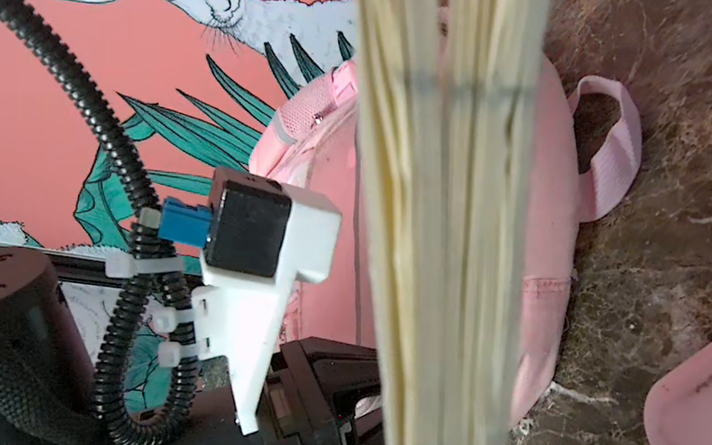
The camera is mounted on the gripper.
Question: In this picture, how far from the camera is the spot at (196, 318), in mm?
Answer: 228 millimeters

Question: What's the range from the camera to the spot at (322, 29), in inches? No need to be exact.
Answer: 25 inches

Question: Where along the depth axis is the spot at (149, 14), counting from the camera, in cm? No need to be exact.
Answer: 63 centimeters

